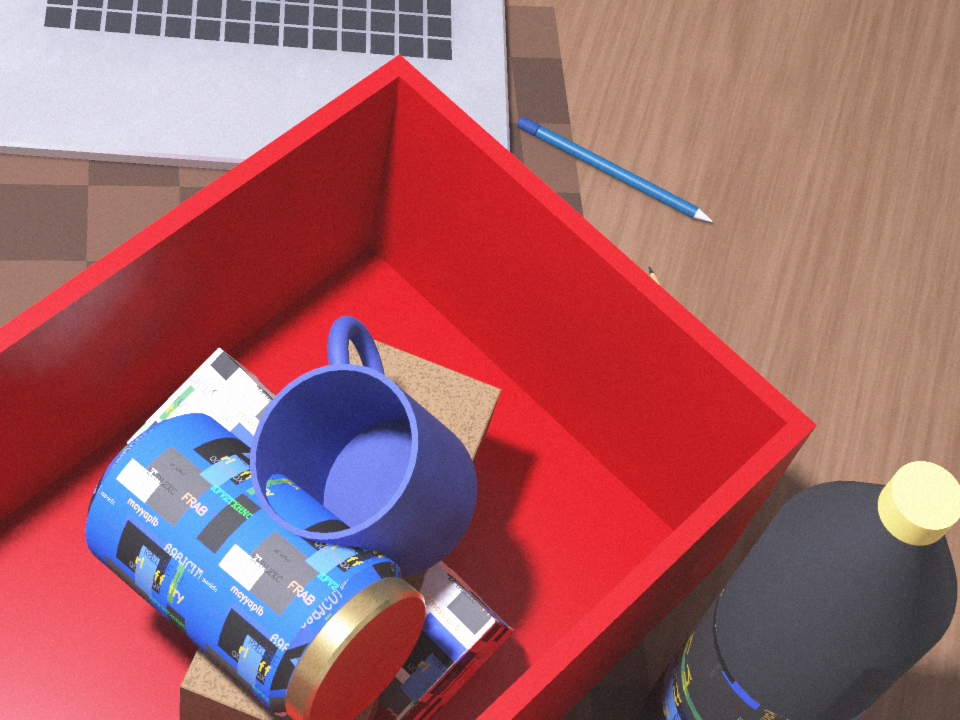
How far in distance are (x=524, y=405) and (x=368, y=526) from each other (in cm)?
28.0

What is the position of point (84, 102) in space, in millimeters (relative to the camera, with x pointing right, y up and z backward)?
(-247, 161, -1096)

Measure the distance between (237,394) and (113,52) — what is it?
0.313 m

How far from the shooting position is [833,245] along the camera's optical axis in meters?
1.147

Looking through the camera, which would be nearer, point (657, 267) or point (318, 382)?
point (318, 382)

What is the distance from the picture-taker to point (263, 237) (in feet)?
3.146

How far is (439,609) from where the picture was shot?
0.878m

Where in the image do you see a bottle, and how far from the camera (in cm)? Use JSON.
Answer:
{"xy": [823, 606], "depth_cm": 73.8}

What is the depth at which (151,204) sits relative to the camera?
3.546 feet

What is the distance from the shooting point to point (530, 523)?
101.0 centimetres

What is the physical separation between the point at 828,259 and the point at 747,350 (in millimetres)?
95

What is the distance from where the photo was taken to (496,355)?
3.448 ft

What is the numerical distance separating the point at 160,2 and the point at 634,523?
0.460m

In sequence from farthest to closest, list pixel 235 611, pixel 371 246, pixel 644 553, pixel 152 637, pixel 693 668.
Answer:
pixel 371 246
pixel 644 553
pixel 152 637
pixel 693 668
pixel 235 611

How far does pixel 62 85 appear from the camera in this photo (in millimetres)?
1100

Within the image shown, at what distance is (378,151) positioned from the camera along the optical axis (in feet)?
3.263

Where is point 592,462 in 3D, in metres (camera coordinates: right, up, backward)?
(0.066, -0.061, -1.036)

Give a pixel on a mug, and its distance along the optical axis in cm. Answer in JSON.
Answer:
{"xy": [367, 457], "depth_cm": 88.3}

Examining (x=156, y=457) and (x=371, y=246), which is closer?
(x=156, y=457)
